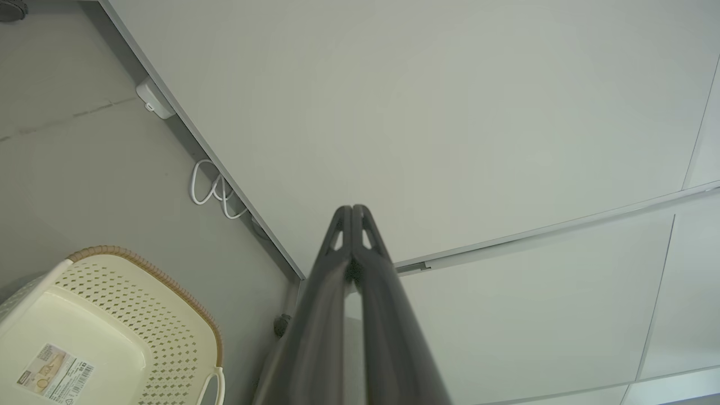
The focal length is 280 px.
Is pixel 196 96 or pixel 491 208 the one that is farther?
pixel 491 208

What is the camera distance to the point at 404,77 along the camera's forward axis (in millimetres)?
606

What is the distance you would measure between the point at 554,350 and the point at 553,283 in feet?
1.53

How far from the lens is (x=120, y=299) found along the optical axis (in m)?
0.43

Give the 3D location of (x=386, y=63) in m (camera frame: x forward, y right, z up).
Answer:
(0.591, 0.056, 0.280)

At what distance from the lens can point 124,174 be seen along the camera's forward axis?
1.811 ft

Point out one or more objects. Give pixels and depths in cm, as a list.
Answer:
- basket (118, 315): 44.2 cm

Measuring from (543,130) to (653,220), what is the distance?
504 millimetres

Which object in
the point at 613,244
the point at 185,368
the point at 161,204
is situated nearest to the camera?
the point at 185,368

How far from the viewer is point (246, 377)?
69.6 cm

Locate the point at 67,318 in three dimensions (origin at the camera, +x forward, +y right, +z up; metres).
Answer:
(0.388, -0.445, -0.189)

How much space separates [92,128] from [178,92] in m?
0.19

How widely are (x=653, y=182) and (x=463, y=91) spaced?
624 millimetres

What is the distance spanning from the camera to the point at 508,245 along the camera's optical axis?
0.87 metres

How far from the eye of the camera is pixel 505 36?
1.831 ft

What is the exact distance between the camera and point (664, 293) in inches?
36.39

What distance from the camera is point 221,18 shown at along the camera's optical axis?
1.803 feet

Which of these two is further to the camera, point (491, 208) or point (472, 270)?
point (472, 270)
